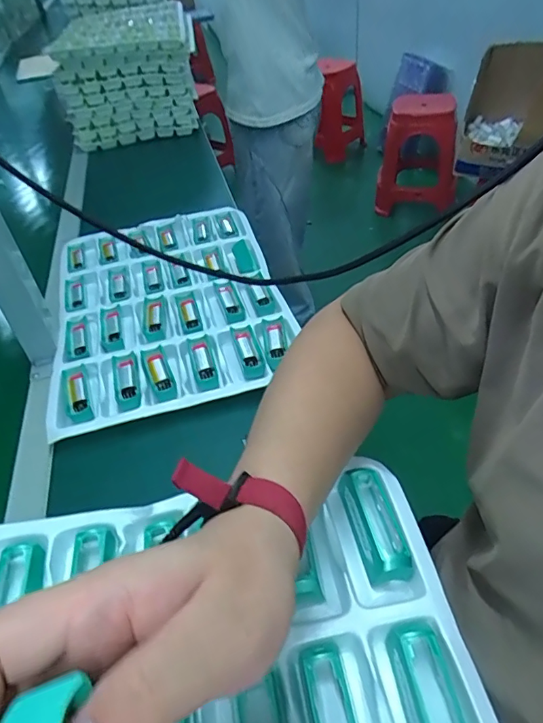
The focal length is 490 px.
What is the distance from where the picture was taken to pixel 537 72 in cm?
173.8

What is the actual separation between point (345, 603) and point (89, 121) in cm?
131.5

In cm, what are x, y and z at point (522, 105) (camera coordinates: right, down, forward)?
(89.8, -91.7, 176.9)

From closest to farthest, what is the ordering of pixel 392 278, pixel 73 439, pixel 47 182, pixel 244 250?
pixel 392 278 → pixel 73 439 → pixel 244 250 → pixel 47 182

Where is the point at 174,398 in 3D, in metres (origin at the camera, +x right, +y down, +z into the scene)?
(-0.111, 0.042, 0.566)

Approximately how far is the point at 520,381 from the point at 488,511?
0.083 m

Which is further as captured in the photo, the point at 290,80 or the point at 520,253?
the point at 290,80

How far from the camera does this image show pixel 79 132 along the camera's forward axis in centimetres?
127.0

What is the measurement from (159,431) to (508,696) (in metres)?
0.390

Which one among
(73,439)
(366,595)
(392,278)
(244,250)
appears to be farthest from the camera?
(244,250)

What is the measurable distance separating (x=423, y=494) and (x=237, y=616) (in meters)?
0.452

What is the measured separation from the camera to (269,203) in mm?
1390

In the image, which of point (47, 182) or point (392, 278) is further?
point (47, 182)

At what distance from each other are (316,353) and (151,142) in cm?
119.9

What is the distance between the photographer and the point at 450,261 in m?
0.314

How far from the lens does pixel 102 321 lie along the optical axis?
2.351 feet

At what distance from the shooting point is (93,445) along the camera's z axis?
54.0 centimetres

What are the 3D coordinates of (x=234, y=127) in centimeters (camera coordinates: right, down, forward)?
(-9.9, -62.9, 132.9)

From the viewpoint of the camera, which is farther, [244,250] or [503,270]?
[244,250]

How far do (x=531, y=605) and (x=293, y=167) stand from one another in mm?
1291

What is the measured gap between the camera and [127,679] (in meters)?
0.146

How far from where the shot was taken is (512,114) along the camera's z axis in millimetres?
1762

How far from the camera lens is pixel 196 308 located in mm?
697
